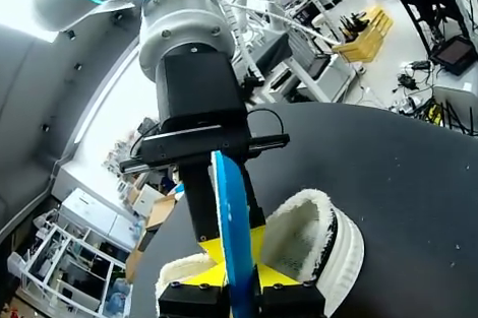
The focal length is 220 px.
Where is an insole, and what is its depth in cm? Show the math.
Pixel: (234, 217)
Opposite edges: (221, 238), (249, 235)
Apparent size = sqrt((249 - 221)^2 + (238 - 235)^2) = 28 px
True size: about 1.3 cm
Distance = focal length * true size / apparent size = 220 * 1.3 / 28 = 10.2 cm
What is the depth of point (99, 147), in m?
4.111
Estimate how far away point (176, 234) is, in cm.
49.4
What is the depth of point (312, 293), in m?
0.077
